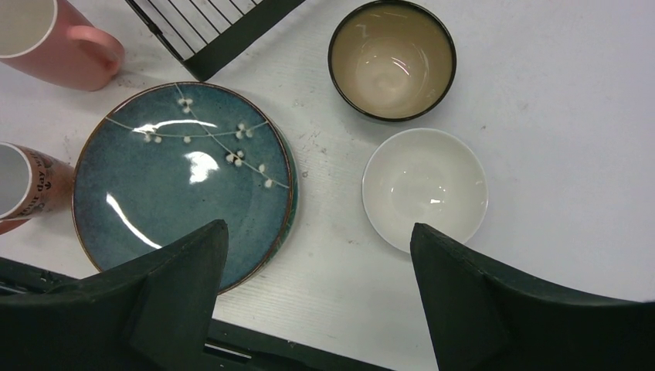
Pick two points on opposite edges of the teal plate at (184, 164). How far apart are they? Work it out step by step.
Real size ≈ 21.7 cm
Edges: (77, 163), (296, 202)
Size in the image = √((296 − 77)² + (202 − 163)²) = 222 px
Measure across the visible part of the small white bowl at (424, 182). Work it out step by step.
Real size ≈ 11.6 cm
Edges: (363, 198), (485, 178)
Size in the image = √((485 − 363)² + (198 − 178)²) = 124 px
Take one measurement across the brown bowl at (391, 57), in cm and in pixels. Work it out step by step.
Real size ≈ 12.3 cm
Edges: (328, 60), (456, 60)
Size in the image = 456 − 328 = 128 px
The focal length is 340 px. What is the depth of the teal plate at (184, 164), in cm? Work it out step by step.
Distance = focal length × real size / size in the image = 340 × 21.7 / 222 = 33.2 cm
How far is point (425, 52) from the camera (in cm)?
34.5
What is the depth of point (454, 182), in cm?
33.8
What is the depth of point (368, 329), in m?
0.36
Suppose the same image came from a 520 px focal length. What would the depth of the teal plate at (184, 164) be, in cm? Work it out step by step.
Distance = focal length × real size / size in the image = 520 × 21.7 / 222 = 50.8 cm
